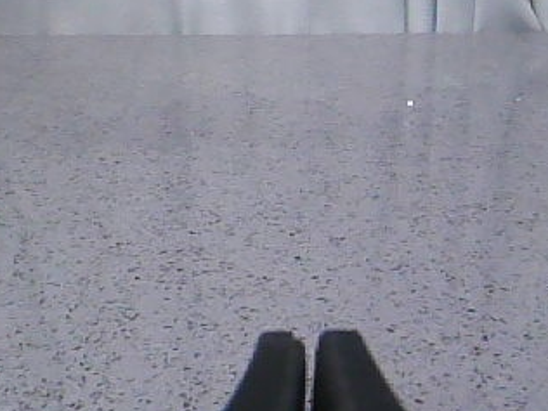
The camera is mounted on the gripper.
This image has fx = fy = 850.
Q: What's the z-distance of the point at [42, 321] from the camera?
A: 323 mm
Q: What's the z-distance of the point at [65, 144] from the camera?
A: 493 mm
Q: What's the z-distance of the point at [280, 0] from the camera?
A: 730 mm
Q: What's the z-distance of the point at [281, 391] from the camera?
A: 96 mm
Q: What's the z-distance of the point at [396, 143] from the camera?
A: 484 mm
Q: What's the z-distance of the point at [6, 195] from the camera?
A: 429 mm
